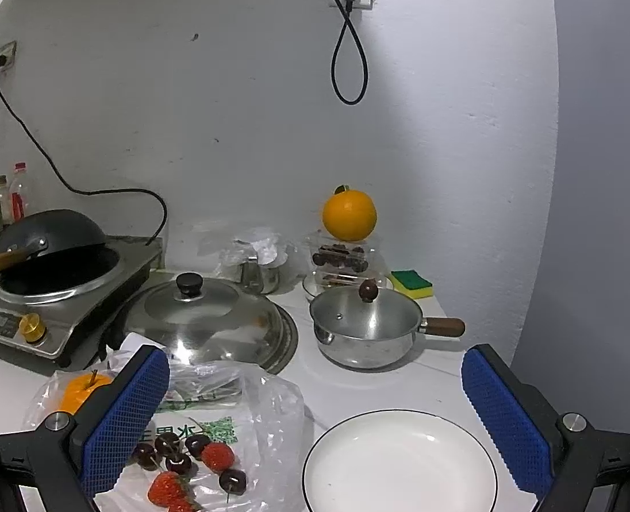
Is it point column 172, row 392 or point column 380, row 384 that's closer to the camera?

point column 172, row 392

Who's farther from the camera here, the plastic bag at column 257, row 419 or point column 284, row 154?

point column 284, row 154

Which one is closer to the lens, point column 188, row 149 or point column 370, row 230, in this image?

point column 370, row 230

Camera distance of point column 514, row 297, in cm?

79.2

